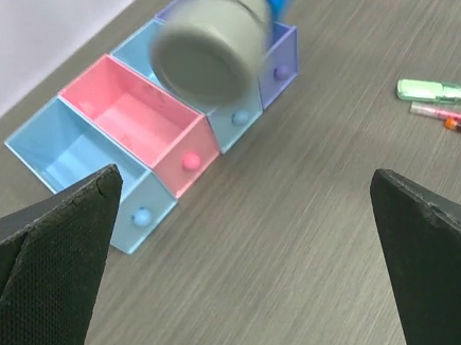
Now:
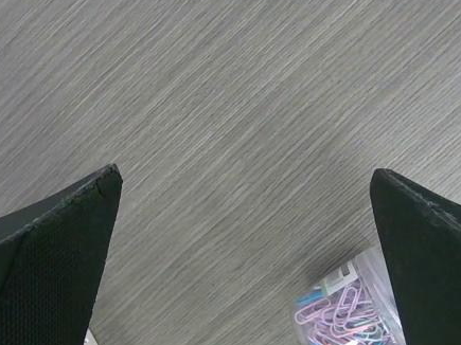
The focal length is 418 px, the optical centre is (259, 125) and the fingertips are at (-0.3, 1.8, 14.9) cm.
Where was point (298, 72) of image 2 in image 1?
[186, 317]
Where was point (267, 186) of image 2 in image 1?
out of view
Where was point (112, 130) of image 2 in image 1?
out of view
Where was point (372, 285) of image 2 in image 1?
out of view
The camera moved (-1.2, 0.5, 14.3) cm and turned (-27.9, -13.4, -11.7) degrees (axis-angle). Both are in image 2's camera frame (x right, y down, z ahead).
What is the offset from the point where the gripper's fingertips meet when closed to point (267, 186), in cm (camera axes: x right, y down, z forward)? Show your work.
Match in image 1: out of view, so can't triangulate
Depth: about 27.2 cm
Right of the camera = (x - centre x) * depth / focal length = (267 - 259) * 27.2 / 418 = 0.5 cm
Down from the camera = (y - centre y) * depth / focal length = (186 - 125) * 27.2 / 418 = 4.0 cm
Offset = (right, down, depth) - fingertips = (0.5, 4.0, 27.2) - (-0.3, 1.8, 14.9) = (0.8, 2.2, 12.3) cm
Between the fingers? no
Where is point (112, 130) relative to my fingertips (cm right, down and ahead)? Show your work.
Match in image 1: out of view, so can't triangulate
Depth: about 31.1 cm
Right of the camera = (x - centre x) * depth / focal length = (112 - 259) * 31.1 / 418 = -10.9 cm
Down from the camera = (y - centre y) * depth / focal length = (130 - 125) * 31.1 / 418 = 0.4 cm
Offset = (right, down, depth) - fingertips = (-10.9, 0.4, 31.1) - (-0.3, 1.8, 14.9) = (-10.6, -1.4, 16.2) cm
Between the fingers? no
